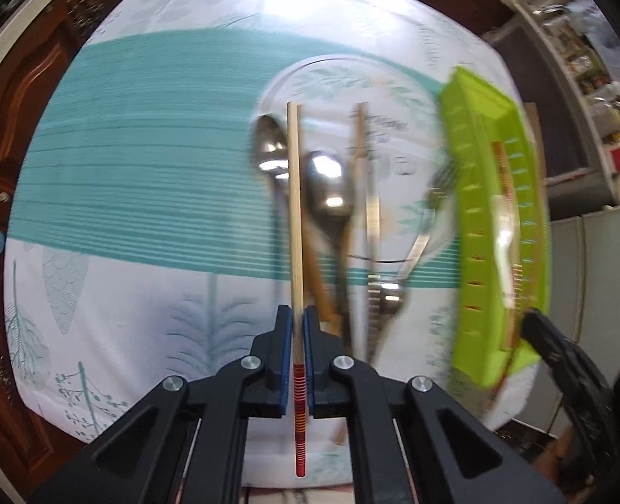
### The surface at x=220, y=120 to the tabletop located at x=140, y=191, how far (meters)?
0.075 metres.

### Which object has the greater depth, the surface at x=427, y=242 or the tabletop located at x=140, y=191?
The surface at x=427, y=242.

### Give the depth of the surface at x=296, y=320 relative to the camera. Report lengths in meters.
0.112 metres.

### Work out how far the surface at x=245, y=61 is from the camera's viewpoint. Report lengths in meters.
0.163 metres.

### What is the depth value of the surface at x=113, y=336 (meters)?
0.127 metres.

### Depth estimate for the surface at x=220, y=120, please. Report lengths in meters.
0.156 metres.

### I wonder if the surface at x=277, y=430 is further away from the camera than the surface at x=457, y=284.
No.

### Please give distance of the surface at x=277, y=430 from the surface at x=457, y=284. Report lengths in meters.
0.185 metres.

